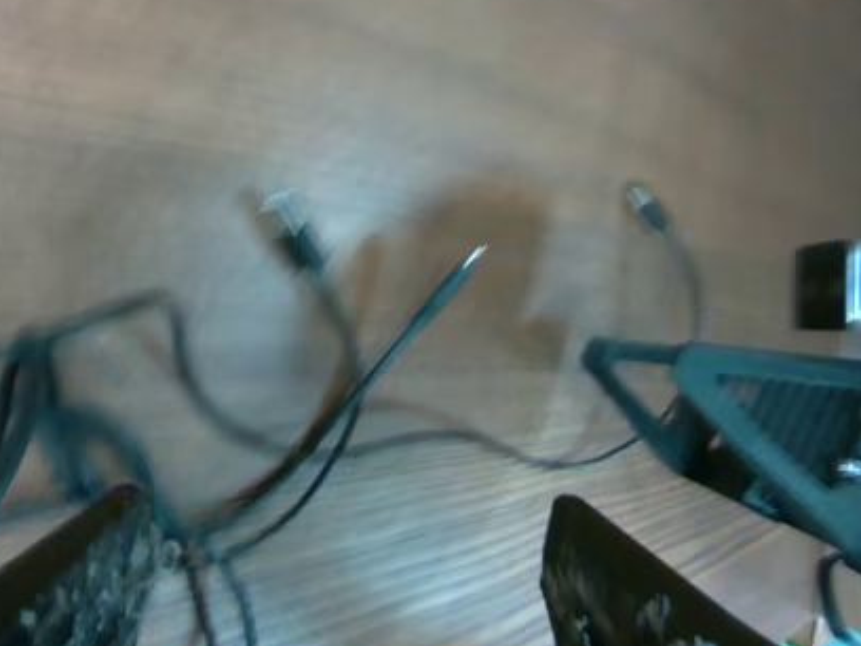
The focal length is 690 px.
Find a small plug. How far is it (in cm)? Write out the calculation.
Position in the image: (283, 214)
Opposite edges: (274, 195), (312, 271)
Size in pixels = sqrt((312 - 274)^2 + (271 - 195)^2) = 85 px
Real size: about 3.2 cm
Depth = focal length * real size / size in pixels = 690 * 3.2 / 85 = 26.0 cm
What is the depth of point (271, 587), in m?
0.27
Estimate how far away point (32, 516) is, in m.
0.21
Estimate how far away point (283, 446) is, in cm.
26.4
